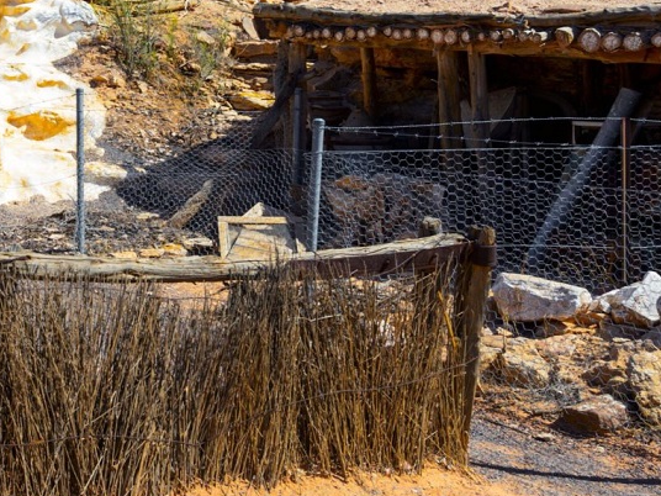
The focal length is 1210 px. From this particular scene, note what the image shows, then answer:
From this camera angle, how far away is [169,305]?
4.82 meters

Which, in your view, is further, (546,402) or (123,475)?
(546,402)

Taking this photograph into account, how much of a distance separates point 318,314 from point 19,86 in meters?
6.90

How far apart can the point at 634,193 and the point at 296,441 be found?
13.3 feet

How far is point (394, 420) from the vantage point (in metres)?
5.39

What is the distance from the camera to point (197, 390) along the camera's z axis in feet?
16.0

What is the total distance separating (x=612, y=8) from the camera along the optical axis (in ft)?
30.1

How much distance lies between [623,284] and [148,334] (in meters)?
4.35

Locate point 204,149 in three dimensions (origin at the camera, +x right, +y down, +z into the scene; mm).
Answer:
(-1201, -932, 11641)

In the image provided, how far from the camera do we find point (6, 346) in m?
4.41

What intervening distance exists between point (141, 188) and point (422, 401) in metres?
5.99

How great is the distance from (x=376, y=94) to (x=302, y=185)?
46.5 inches

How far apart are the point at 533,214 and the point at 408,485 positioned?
429 cm

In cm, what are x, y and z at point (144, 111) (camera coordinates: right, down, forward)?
(-184, -135, 1204)

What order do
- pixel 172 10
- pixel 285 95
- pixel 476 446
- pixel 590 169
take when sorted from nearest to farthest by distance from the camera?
pixel 476 446
pixel 590 169
pixel 285 95
pixel 172 10

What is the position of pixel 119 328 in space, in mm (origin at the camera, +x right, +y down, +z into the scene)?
(-805, 315, 4639)

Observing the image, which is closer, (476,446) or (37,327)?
(37,327)

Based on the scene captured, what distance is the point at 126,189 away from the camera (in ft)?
35.9

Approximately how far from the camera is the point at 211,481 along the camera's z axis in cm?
497

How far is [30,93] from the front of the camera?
442 inches

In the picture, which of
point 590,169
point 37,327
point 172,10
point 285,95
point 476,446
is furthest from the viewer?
point 172,10

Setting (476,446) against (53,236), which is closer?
(476,446)

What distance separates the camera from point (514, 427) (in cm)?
623
